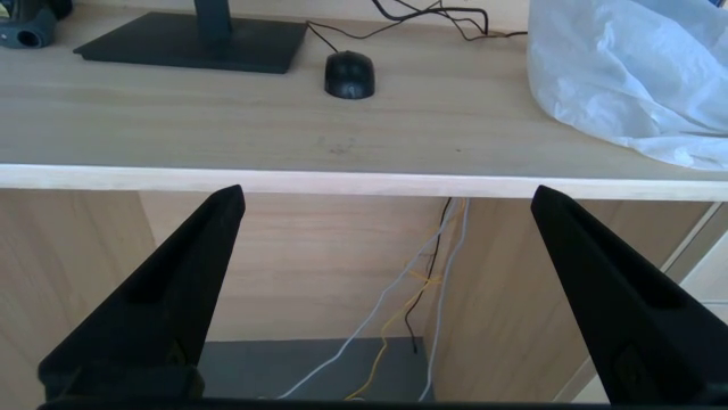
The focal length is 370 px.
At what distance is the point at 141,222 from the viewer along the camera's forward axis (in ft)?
2.60

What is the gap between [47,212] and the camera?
549 millimetres

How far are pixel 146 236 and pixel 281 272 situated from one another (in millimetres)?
319

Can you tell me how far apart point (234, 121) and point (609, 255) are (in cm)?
28.4

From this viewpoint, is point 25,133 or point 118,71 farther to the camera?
point 118,71

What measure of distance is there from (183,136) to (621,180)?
0.34 m

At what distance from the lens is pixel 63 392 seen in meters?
0.06

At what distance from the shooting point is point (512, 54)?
0.51 metres

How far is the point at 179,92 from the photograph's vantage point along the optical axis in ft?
1.11

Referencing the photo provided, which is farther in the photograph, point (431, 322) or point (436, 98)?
point (431, 322)

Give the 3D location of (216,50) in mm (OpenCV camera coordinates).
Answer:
(-158, -182, 407)

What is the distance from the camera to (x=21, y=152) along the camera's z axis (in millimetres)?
256

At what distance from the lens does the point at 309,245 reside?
0.89 m

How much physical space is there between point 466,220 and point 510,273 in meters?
0.20

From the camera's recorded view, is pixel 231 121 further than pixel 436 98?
No

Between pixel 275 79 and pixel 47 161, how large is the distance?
0.21 meters

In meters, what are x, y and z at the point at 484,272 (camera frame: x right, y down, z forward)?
(0.256, 0.120, 0.755)

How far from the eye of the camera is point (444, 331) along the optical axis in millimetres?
974

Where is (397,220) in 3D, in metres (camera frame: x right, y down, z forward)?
(0.089, 0.014, 0.863)

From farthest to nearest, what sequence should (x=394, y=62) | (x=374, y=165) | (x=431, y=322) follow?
1. (x=431, y=322)
2. (x=394, y=62)
3. (x=374, y=165)

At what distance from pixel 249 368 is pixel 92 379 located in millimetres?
1107

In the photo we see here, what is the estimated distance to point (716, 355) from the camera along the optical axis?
6.8cm

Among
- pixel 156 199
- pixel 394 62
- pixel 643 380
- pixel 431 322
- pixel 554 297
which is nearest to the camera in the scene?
pixel 643 380
